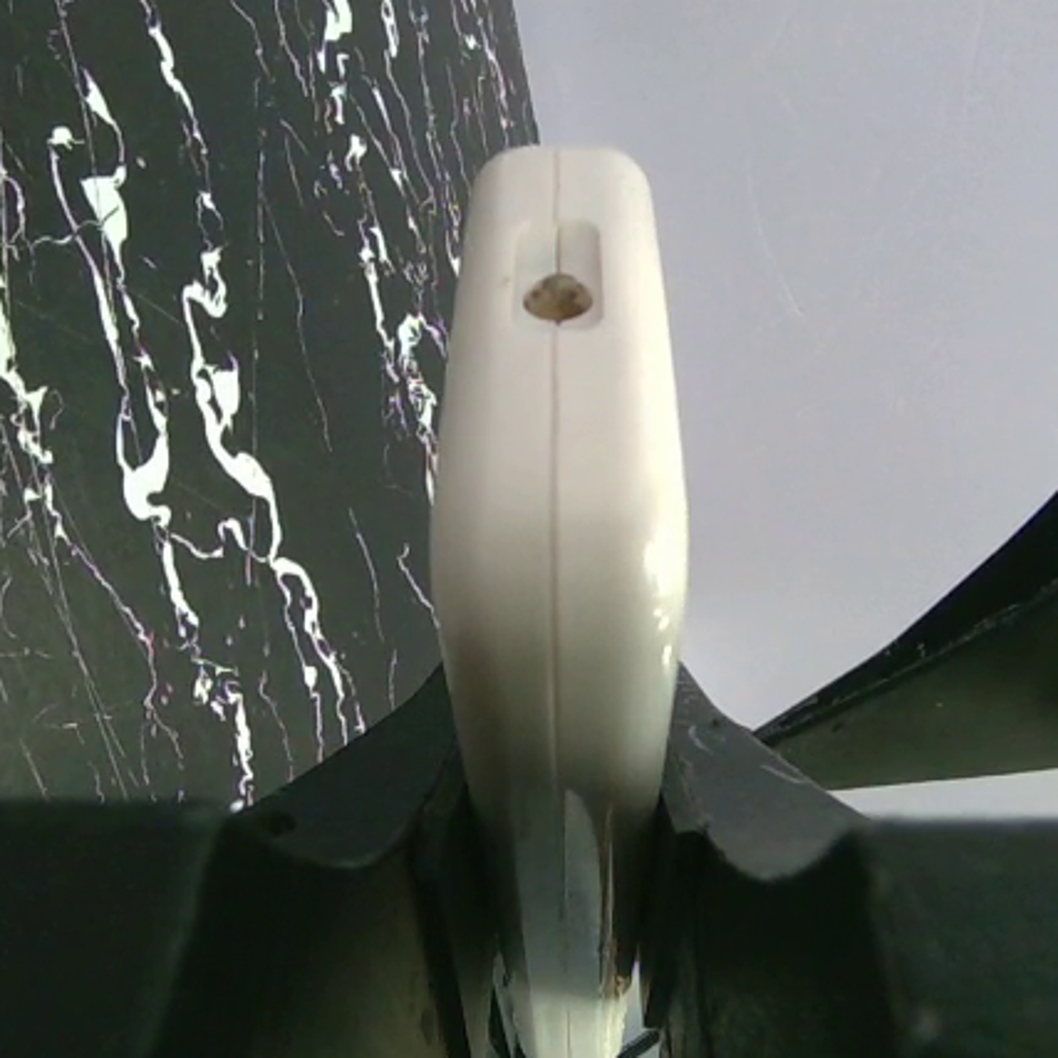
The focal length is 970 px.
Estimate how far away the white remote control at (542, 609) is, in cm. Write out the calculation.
Physical span ≈ 1.6 cm
Edges: (437, 609), (682, 609)
Span in pixels = 682 − 437 = 245 px
Distance = focal length × physical span / span in pixels = 970 × 1.6 / 245 = 6.3 cm
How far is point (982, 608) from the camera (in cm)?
15.2
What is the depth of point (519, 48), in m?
0.626
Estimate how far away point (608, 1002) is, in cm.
10.3
